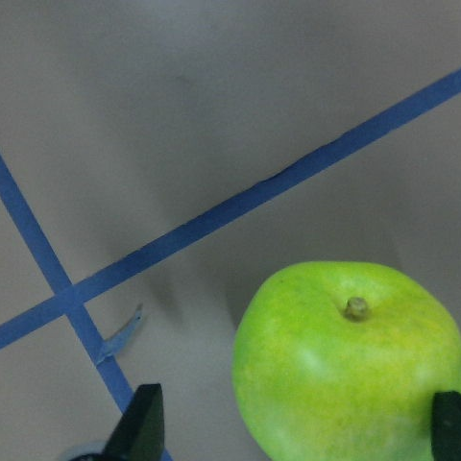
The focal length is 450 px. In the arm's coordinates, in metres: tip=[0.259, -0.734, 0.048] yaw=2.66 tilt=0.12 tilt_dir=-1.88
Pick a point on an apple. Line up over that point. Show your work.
Apple: at (351, 359)
Where the gripper would land: (295, 391)
Error right in the image ≈ 0.017 m
Error up in the image ≈ 0.016 m
Image right, in the arm's axes = (cos(yaw), sin(yaw)) = (cos(2.66), sin(2.66)) = (-0.886, 0.463)
Image up, in the arm's axes = (-sin(yaw), cos(yaw)) = (-0.463, -0.886)
Move = error right × image right + error up × image up = 0.017 × (-0.886, 0.463) + 0.016 × (-0.463, -0.886) = (-0.022, -0.006) m
Target = tip + move = (0.259, -0.734) + (-0.022, -0.006) = (0.237, -0.740) m
Length of the move = √((-0.022)² + (-0.006)²) = 0.023 m
Lined up before moving (within 0.02 m)? 0.023 ≥ 0.02, so no
